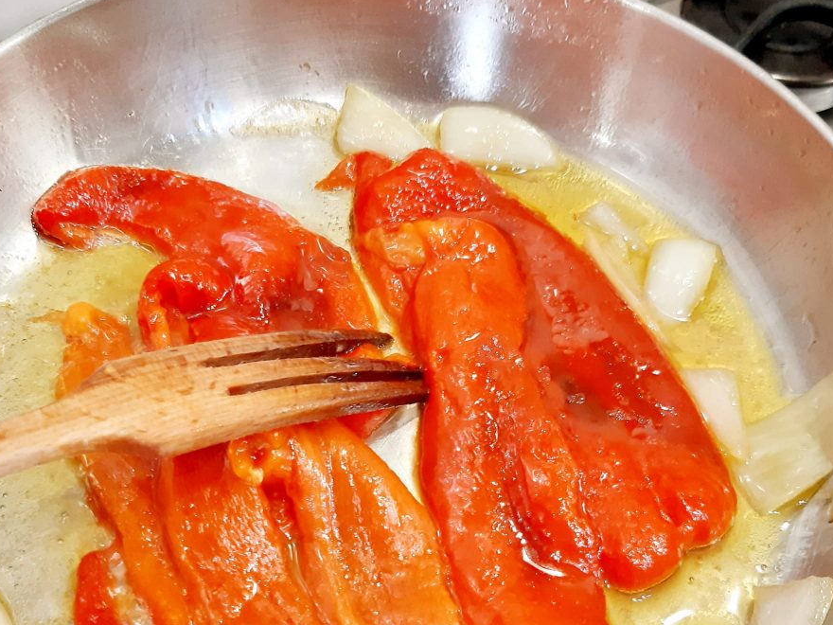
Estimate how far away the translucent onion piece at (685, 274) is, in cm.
31.1
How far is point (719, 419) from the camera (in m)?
0.284
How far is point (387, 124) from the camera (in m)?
0.331
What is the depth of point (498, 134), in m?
0.335
